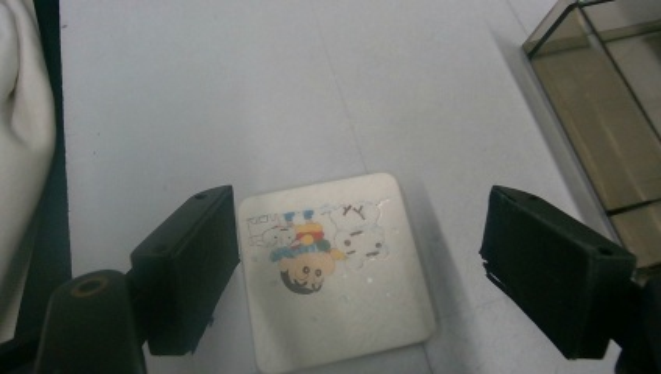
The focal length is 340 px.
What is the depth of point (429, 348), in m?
0.111
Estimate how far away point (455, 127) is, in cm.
13.7
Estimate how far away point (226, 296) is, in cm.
11.5
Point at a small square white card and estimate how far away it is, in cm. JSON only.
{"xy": [339, 295], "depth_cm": 10.9}
